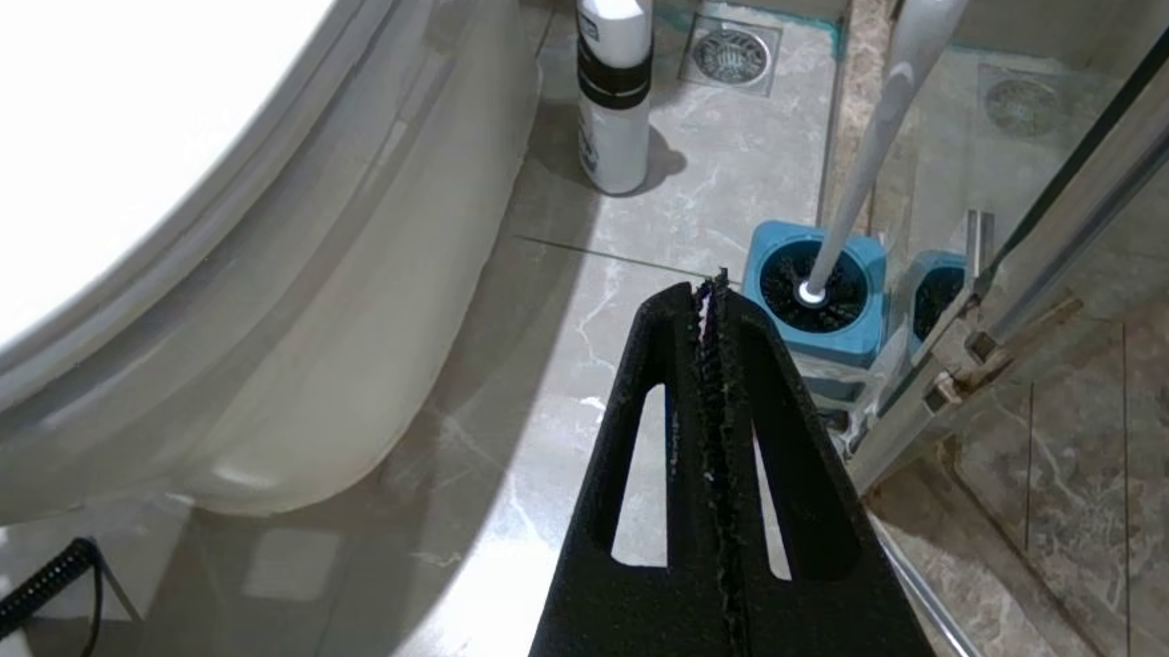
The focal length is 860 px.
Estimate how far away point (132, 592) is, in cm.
67.8
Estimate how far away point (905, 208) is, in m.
0.615
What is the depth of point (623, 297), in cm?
75.5
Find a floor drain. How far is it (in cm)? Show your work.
Pixel: (732, 56)
Opposite edges: (693, 46), (767, 65)
Size in the image = √((767 - 693)² + (65 - 46)²) = 76 px
Physical size ≈ 7.7 cm
Distance from the camera = focal length · physical size / size in the image = 860 · 7.7 / 76 = 87.1 cm
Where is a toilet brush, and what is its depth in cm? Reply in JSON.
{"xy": [815, 269], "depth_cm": 55.5}
